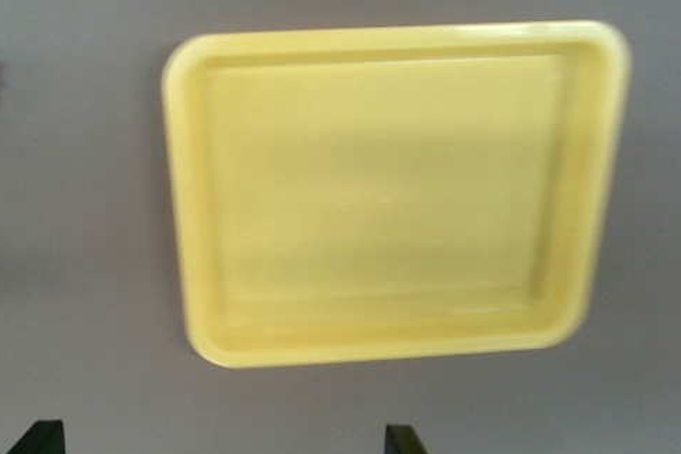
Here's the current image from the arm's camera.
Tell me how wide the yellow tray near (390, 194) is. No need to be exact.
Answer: The yellow tray near (390, 194) is roughly 0.34 m across.
